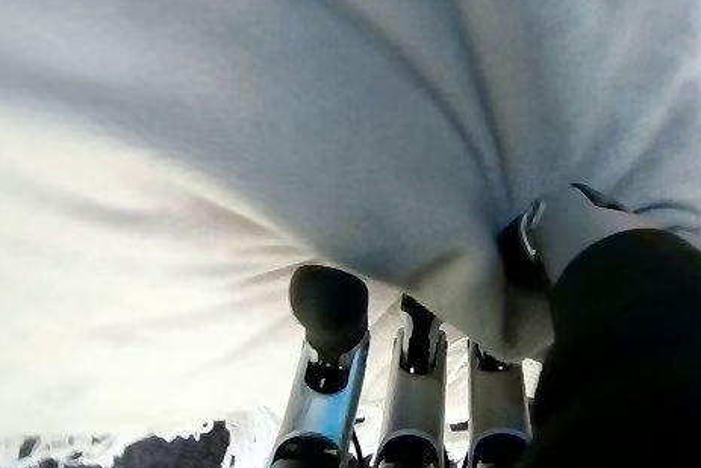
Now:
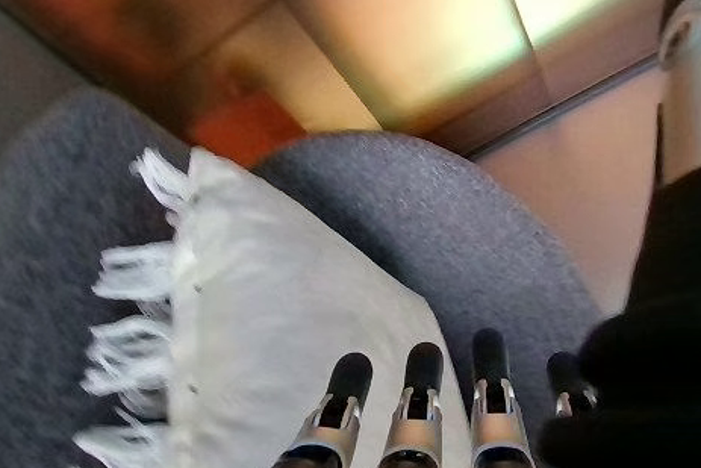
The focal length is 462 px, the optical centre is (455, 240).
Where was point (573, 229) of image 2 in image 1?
hidden
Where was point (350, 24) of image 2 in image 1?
out of view
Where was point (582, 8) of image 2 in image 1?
out of view
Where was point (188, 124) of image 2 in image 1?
out of view
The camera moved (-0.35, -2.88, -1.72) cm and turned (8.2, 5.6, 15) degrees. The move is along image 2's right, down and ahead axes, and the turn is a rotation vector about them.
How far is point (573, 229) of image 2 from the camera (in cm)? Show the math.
Same point in image 1: hidden, so can't triangulate
Depth by eye: about 110.7 cm
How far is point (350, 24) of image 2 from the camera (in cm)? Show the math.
Same point in image 1: out of view, so can't triangulate
Depth by eye: about 102.7 cm
